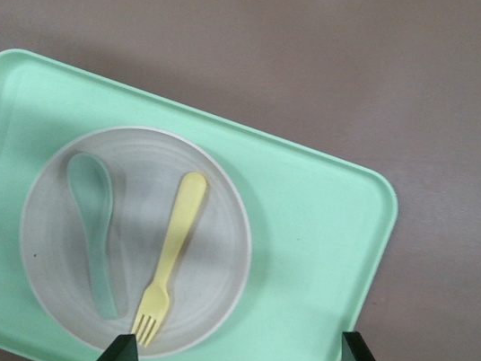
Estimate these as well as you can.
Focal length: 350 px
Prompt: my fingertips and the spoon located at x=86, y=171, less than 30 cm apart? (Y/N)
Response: Y.

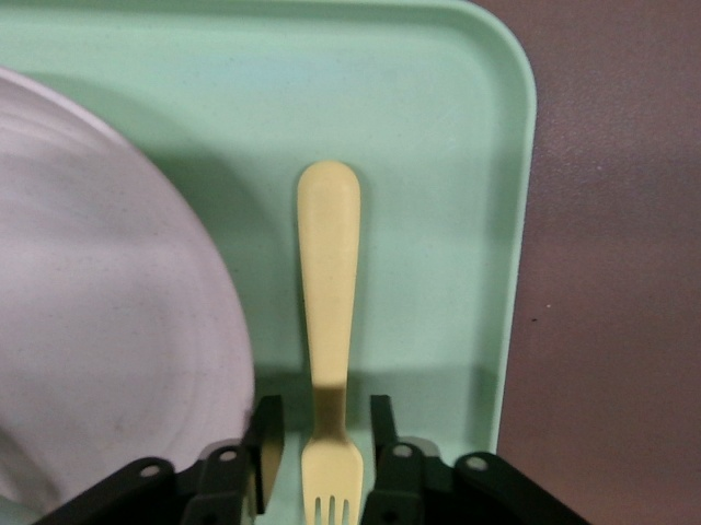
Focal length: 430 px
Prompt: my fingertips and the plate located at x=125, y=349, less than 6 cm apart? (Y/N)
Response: N.

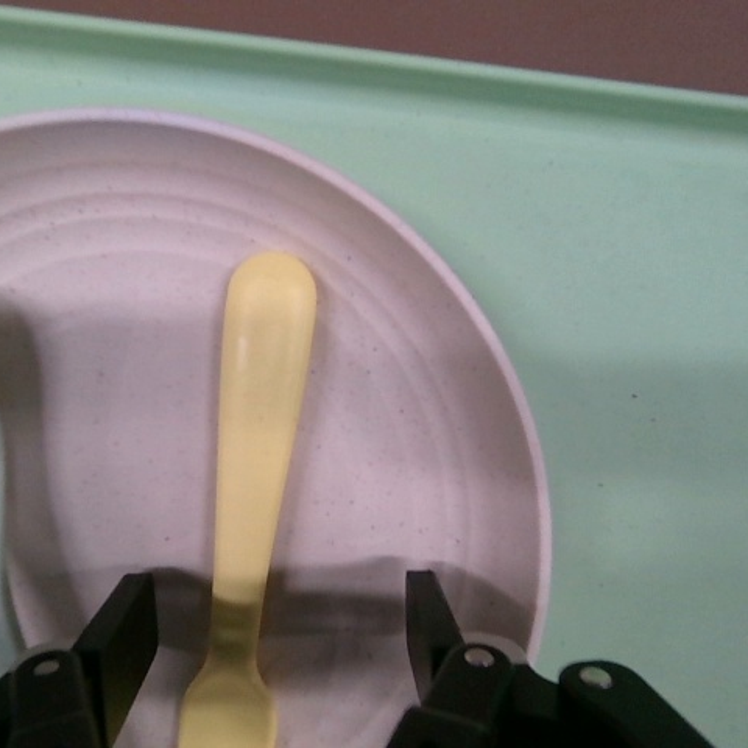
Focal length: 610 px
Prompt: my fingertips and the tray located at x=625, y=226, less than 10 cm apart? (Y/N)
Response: N.

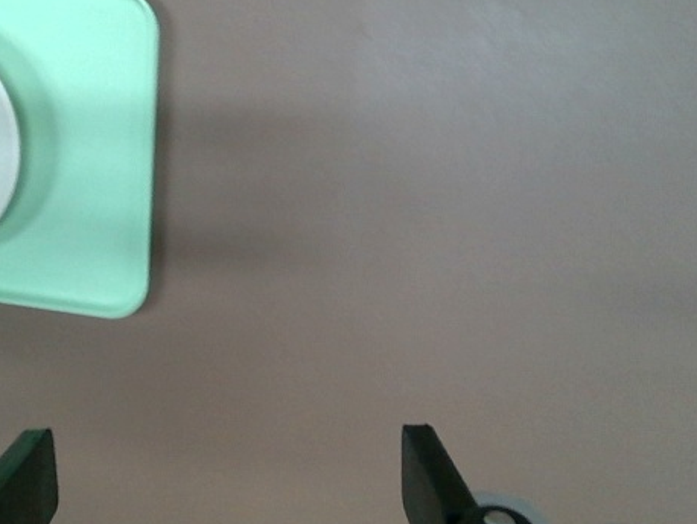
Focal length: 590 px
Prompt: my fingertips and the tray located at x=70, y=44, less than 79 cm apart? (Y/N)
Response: Y.

